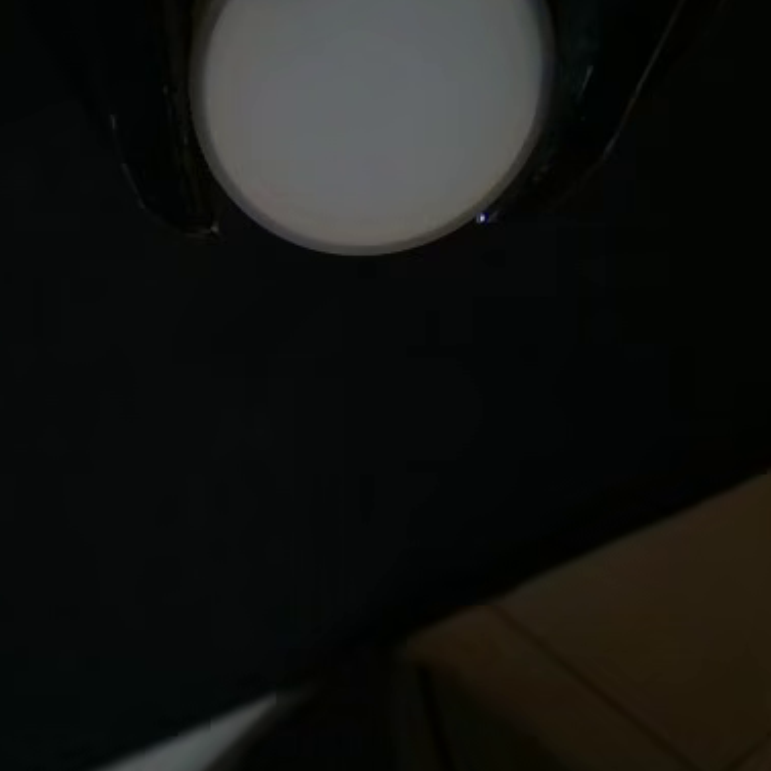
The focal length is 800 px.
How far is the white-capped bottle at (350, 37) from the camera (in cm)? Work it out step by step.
Actual size ≈ 3.3 cm
Edges: (193, 37), (553, 37)
Apparent size = 553 − 193 = 360 px
Distance = focal length × actual size ÷ apparent size = 800 × 3.3 ÷ 360 = 7.3 cm
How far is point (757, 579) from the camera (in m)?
0.81
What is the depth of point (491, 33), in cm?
7.2
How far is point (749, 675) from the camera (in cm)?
82.8
